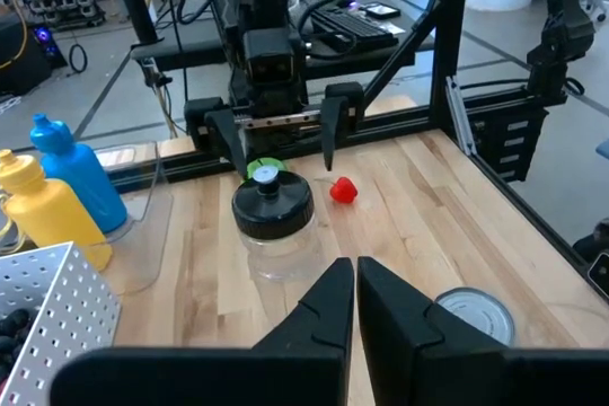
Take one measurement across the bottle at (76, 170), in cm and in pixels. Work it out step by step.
Physical size ≈ 18.1 cm
Edge pixels: (34, 128), (125, 218)
Size in pixels = √((125 − 34)² + (218 − 128)²) = 128 px
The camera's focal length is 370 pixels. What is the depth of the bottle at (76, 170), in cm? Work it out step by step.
Depth = focal length × physical size / size in pixels = 370 × 18.1 / 128 = 52.3 cm
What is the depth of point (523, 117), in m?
0.75
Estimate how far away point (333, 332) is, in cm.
6.3
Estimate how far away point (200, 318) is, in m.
0.46
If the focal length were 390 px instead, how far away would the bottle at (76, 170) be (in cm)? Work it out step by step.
Depth = focal length × physical size / size in pixels = 390 × 18.1 / 128 = 55.1 cm
